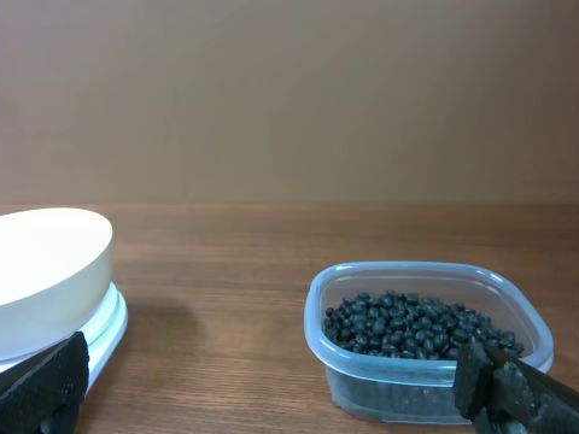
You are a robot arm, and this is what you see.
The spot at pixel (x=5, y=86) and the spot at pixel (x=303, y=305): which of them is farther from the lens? The spot at pixel (x=5, y=86).
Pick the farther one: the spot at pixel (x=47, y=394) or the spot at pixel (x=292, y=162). The spot at pixel (x=292, y=162).
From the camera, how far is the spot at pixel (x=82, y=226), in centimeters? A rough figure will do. 38 cm.
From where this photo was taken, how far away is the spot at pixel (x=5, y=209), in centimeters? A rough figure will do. 65 cm.
